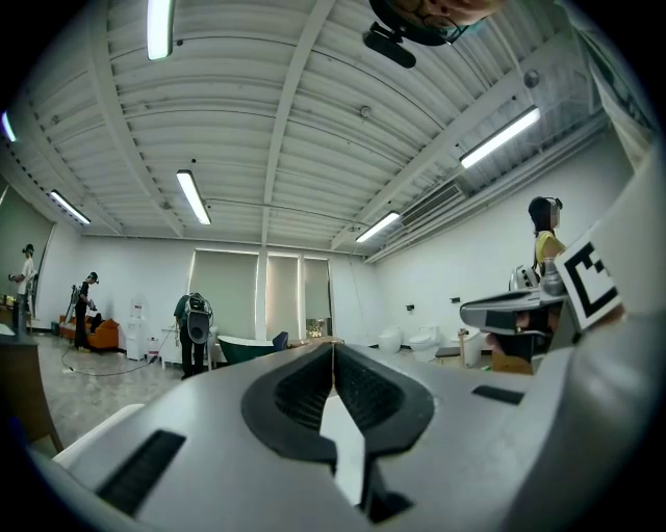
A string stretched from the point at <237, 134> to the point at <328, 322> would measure 4.29 metres.
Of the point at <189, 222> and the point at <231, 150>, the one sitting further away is the point at <189, 222>.
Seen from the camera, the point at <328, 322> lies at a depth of 4.16 metres.
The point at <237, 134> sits 1.31 metres from the camera.
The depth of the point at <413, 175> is 1.84 metres.
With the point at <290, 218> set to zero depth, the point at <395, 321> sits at 1.05 metres.
